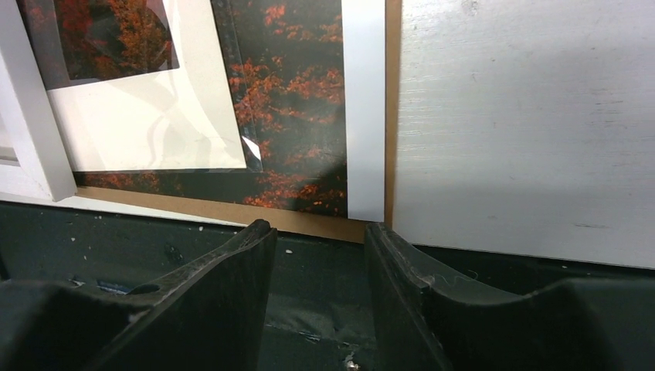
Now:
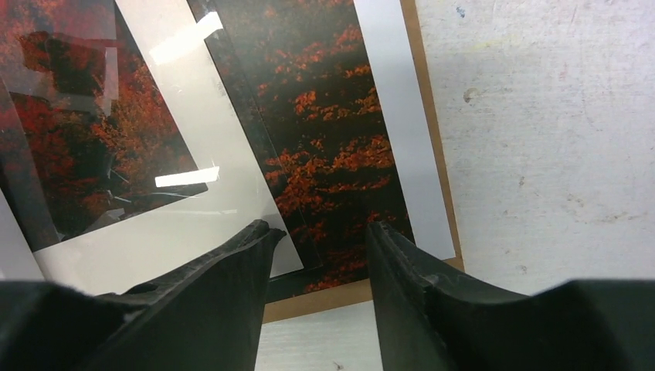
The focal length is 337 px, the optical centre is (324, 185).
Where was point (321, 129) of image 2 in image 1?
moved
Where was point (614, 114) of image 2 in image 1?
out of view
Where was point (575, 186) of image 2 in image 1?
out of view
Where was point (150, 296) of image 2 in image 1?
on the gripper
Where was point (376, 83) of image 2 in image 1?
out of view
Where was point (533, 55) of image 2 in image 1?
out of view
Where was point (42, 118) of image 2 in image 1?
out of view
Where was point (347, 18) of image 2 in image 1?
out of view
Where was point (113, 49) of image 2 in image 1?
out of view
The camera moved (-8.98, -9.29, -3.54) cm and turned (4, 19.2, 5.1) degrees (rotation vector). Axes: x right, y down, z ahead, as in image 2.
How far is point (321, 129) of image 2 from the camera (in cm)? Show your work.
In image 1: it moved, so can't triangulate
Depth ≈ 13.8 cm
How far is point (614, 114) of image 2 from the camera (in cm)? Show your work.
In image 1: out of view, so can't triangulate
Depth ≈ 13.4 cm
